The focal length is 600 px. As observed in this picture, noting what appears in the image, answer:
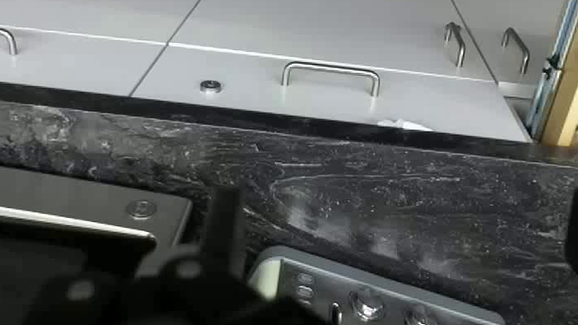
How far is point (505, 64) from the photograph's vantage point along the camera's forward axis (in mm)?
781

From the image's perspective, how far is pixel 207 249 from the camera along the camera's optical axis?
0.415 ft

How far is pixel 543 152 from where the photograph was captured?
56.9cm

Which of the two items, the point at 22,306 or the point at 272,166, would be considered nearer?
the point at 22,306

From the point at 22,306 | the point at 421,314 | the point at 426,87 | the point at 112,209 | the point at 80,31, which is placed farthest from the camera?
the point at 80,31

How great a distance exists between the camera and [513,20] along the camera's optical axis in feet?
3.08

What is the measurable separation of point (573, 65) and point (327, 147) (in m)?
0.27

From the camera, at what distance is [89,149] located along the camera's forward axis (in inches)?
23.13

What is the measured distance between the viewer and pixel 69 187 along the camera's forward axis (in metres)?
0.58

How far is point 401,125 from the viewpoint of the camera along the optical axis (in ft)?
2.00

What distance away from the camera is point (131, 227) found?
53.0 centimetres

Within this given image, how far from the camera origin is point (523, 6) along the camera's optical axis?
1.01 metres

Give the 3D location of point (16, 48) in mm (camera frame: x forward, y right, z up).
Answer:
(698, -317, 133)

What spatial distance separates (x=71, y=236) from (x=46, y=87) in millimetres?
164

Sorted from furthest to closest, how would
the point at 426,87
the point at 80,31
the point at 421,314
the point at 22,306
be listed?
the point at 80,31 > the point at 426,87 > the point at 421,314 > the point at 22,306

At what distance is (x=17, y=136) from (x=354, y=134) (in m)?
0.33

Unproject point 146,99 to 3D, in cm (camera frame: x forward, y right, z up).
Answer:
(59.6, -14.1, 6.3)

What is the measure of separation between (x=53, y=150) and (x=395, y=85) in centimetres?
37.8

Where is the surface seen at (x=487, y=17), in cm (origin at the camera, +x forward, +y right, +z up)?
(93.8, 31.2, 22.7)

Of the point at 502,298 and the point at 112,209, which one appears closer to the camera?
the point at 112,209

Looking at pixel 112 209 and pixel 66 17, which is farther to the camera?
pixel 66 17

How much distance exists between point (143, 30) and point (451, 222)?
45.9cm

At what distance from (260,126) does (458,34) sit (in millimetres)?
372
